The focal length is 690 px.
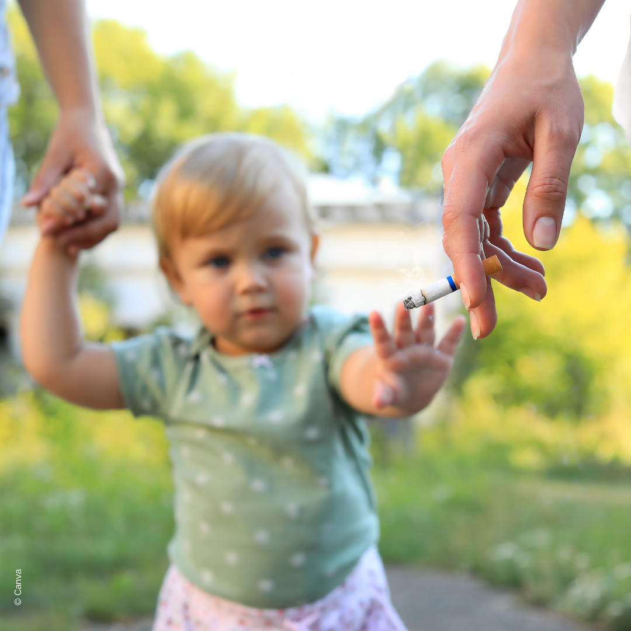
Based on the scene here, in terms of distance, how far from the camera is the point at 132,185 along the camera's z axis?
9.98 meters

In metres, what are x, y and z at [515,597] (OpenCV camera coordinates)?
(0.69, 0.97, 2.36)

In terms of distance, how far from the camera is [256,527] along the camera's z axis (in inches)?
45.9

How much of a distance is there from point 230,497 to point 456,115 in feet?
3.22

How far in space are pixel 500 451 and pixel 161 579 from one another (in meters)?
2.45

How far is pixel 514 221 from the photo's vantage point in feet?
2.61

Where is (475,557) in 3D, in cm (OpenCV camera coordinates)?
(62, 93, 263)

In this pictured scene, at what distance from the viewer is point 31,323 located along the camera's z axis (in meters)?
1.29

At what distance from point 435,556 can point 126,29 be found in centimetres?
985

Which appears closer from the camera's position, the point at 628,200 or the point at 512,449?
the point at 512,449

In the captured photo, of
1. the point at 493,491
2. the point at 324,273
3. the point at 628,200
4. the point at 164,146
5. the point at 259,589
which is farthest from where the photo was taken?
the point at 164,146

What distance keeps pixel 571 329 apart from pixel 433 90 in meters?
1.71

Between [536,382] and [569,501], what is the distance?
818 mm

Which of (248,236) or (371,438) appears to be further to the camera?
(371,438)

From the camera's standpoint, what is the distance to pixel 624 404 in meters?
3.85

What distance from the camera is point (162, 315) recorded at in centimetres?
466

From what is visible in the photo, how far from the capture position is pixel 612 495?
11.1 ft

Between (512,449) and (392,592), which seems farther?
(512,449)

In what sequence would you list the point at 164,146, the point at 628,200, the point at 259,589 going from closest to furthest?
the point at 259,589 → the point at 628,200 → the point at 164,146

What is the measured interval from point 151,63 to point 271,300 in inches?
413

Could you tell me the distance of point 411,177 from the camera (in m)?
1.96

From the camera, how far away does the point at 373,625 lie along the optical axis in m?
1.17

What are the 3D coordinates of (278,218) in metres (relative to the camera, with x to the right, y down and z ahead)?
(-0.07, -0.18, 1.25)
